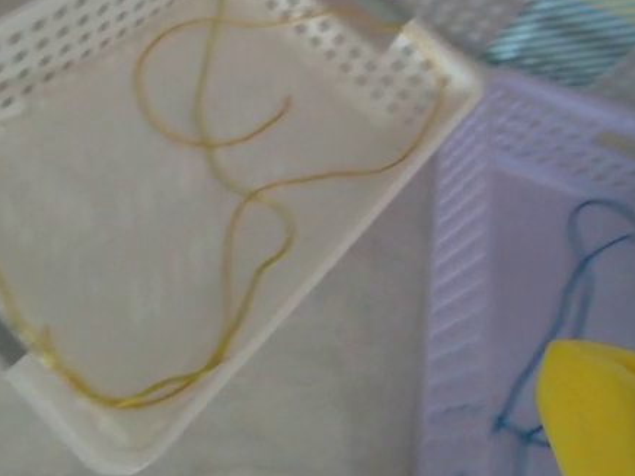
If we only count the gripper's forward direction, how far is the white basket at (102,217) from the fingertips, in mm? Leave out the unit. 224
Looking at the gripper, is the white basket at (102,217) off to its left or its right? left
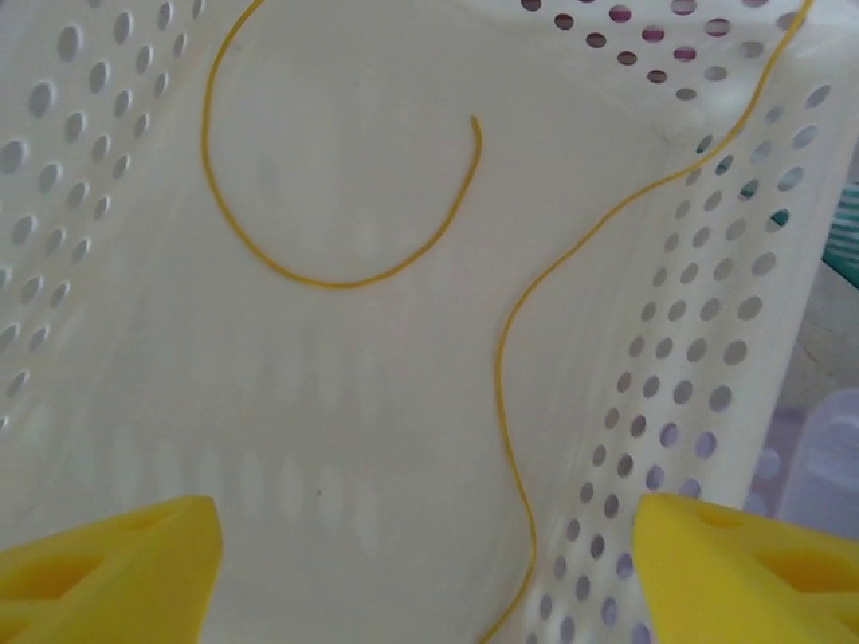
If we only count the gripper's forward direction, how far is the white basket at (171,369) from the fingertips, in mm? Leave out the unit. 93
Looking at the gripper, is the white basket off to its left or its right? left
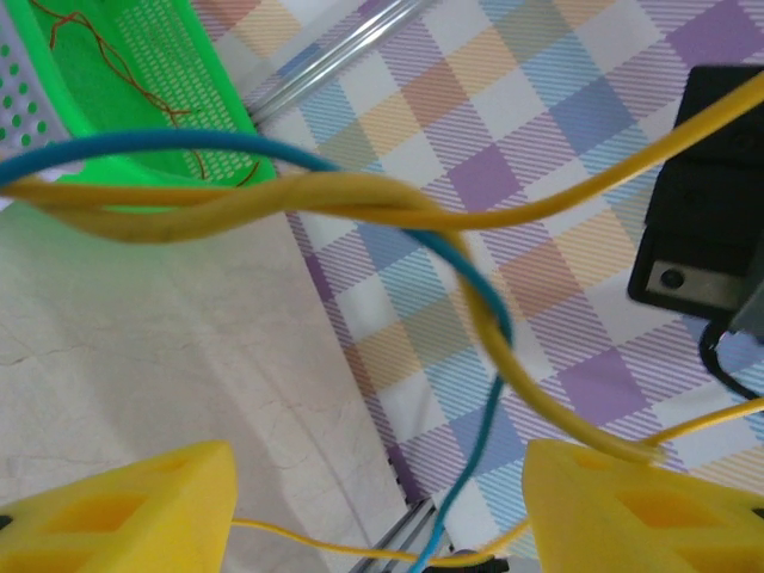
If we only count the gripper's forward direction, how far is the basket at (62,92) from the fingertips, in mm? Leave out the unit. 244
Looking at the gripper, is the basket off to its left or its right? left
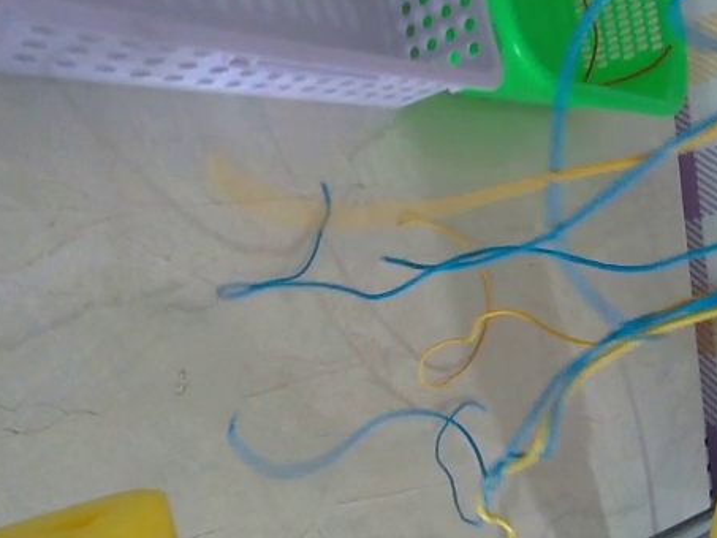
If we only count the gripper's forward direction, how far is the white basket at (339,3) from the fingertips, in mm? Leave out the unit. 355
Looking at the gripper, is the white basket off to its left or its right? left
